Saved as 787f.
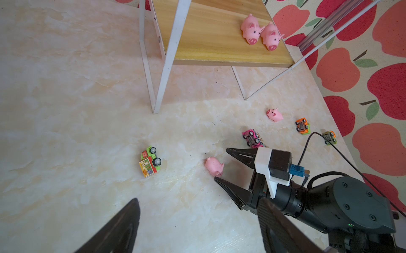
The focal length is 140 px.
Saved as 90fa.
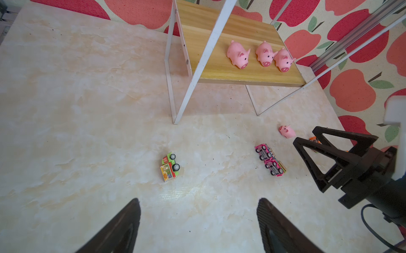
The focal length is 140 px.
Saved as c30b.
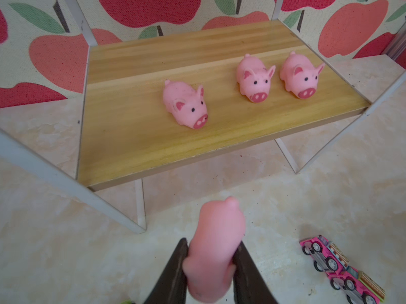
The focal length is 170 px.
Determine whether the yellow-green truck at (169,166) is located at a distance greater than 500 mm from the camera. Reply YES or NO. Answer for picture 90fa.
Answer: NO
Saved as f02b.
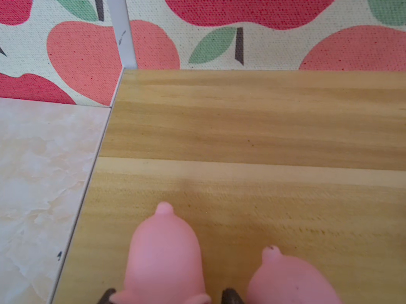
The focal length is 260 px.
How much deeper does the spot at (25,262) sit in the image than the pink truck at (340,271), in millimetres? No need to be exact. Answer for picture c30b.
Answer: Around 40 mm
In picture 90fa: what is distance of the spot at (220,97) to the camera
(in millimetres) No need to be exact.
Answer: Around 452 mm
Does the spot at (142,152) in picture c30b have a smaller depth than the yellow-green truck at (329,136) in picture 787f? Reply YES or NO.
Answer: YES
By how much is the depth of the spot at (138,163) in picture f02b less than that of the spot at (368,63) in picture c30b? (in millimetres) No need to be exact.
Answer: 329 mm
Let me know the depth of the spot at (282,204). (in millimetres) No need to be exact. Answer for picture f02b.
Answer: Around 133 mm
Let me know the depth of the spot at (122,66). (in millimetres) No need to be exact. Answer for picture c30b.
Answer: Around 212 mm
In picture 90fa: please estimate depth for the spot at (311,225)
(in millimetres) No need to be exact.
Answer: Around 375 mm
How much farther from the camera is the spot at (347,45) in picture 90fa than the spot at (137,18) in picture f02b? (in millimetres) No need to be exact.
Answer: 346 mm
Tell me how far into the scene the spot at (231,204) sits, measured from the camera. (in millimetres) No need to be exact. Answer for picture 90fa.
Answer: Around 328 mm
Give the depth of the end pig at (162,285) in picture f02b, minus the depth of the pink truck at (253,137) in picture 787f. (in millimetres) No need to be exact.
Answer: -295 mm
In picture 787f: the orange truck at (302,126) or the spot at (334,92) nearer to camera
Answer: The orange truck at (302,126)
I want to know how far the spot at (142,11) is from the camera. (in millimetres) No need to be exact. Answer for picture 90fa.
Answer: Around 429 mm
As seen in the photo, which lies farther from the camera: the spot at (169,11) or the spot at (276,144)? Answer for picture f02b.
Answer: The spot at (169,11)
